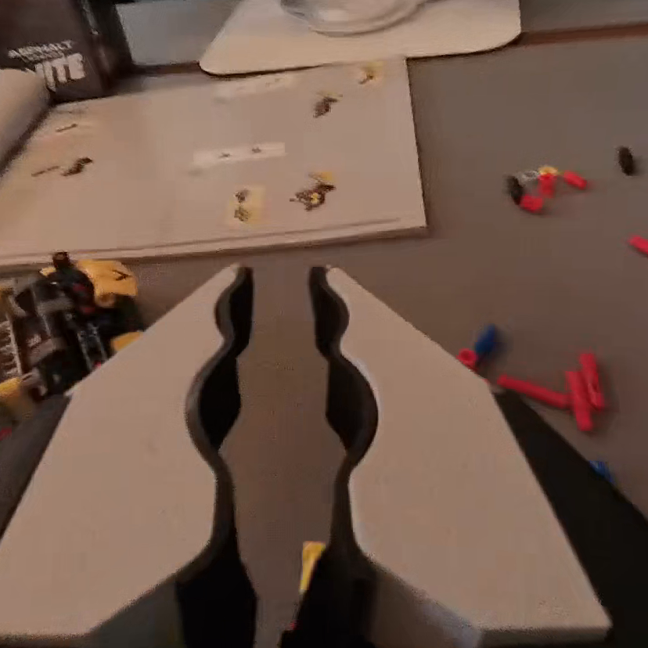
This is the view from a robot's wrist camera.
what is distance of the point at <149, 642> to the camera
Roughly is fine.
7cm
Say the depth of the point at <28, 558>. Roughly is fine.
7cm
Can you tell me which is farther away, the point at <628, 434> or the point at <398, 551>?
the point at <628, 434>
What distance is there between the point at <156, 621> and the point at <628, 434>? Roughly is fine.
18cm
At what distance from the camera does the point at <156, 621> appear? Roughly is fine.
7cm
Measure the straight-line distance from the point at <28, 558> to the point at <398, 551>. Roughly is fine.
4cm
